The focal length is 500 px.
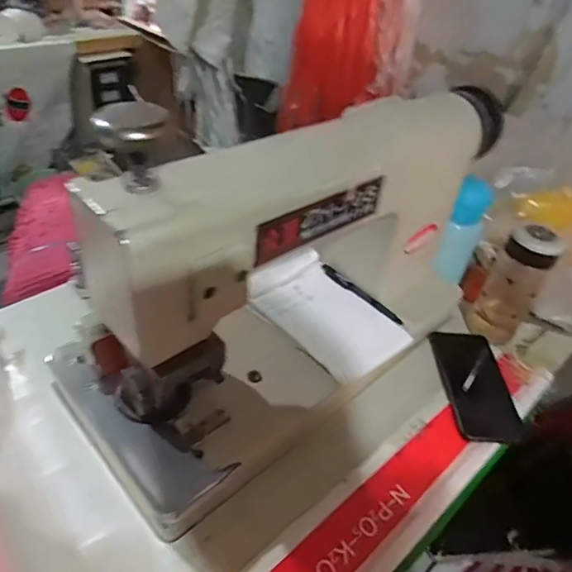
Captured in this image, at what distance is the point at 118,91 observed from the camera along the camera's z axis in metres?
1.644

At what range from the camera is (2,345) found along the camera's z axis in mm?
599

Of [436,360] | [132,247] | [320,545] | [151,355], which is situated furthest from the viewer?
[436,360]

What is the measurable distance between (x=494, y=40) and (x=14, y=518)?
1.170 metres

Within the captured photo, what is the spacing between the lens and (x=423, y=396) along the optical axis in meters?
0.671

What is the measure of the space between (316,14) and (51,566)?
3.458ft

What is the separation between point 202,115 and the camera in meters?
1.696

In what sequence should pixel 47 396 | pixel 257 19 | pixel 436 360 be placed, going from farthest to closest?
1. pixel 257 19
2. pixel 436 360
3. pixel 47 396

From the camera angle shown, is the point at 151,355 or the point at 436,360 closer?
the point at 151,355

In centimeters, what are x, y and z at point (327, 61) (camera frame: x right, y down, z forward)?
(9.0, -48.6, 107.8)

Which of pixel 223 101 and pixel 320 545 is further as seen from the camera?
pixel 223 101

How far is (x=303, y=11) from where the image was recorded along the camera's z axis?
1.059 metres

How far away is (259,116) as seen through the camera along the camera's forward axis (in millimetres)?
1418

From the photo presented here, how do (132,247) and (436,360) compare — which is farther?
(436,360)

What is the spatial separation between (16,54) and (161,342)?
1291 millimetres

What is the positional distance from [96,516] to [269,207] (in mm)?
330

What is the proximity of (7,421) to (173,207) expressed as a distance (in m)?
0.313

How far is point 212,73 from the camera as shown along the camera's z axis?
4.867 feet

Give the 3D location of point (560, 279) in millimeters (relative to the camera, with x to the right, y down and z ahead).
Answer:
(356, -8, 646)

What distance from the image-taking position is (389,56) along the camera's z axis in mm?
1046

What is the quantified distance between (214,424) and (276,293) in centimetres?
19.5

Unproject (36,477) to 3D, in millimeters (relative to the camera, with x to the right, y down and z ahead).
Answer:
(-240, 184, 480)

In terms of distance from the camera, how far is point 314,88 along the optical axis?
1121mm
